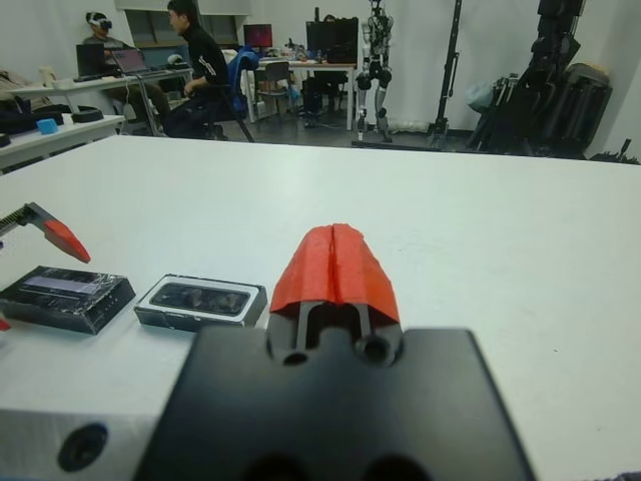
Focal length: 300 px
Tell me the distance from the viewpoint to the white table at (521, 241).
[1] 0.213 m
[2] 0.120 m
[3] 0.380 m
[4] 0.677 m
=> 3
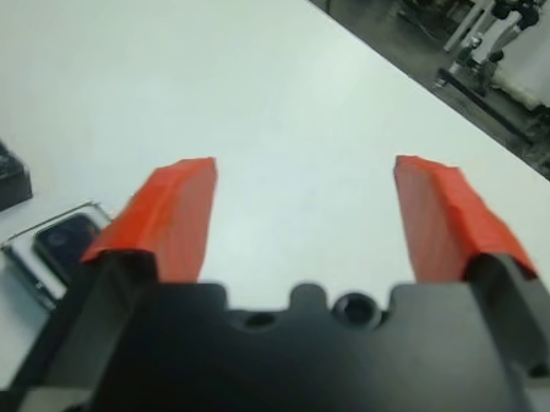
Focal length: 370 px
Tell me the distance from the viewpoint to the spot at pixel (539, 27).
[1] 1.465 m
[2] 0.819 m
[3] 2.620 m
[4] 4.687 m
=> 3
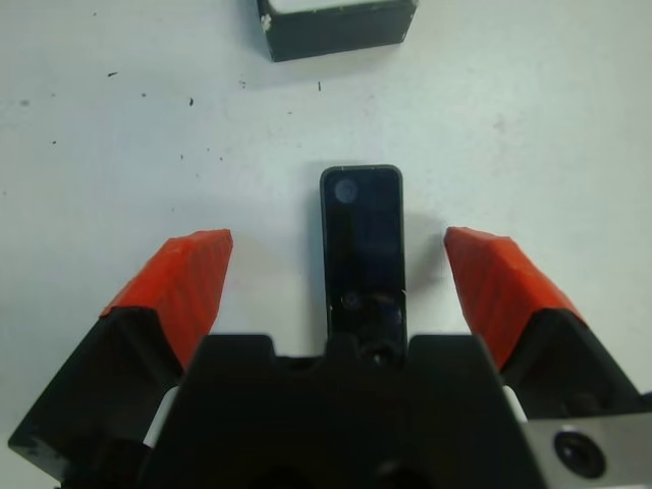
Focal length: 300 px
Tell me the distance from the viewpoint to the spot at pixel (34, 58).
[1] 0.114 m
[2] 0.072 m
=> 1
